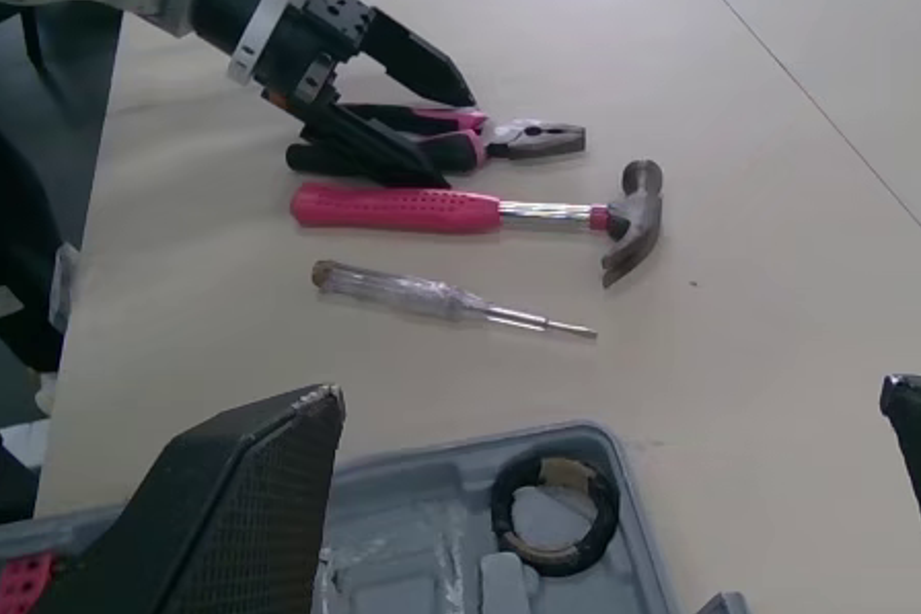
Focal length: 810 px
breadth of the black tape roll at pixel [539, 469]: 43mm.
